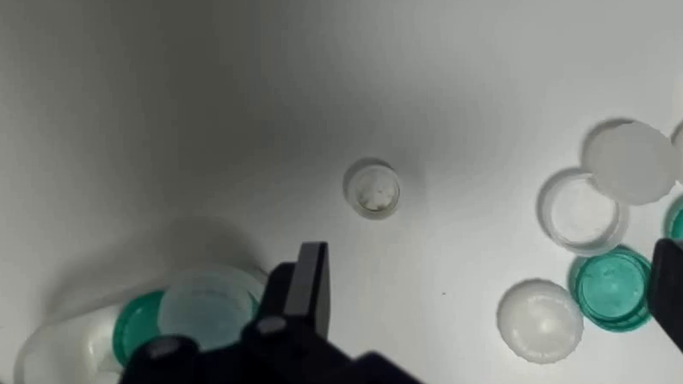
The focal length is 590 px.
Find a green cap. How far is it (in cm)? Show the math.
Location: (608, 278)
Edge pixels: (609, 252), (609, 330)
Span in the image = 330 - 252 = 78 px
Real span ≈ 3.9 cm
Distance from the camera = focal length · real span / span in the image = 590 · 3.9 / 78 = 29.5 cm
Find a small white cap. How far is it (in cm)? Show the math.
Location: (539, 317)
Edge pixels: (509, 290), (571, 352)
Span in the image = √((571 - 509)² + (352 - 290)²) = 88 px
Real span ≈ 4.3 cm
Distance from the camera = focal length · real span / span in the image = 590 · 4.3 / 88 = 28.8 cm
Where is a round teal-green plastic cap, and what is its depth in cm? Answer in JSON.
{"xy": [133, 330], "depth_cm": 28.6}
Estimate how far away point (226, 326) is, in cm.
26.1
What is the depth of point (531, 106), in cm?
29.2
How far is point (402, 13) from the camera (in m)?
0.29
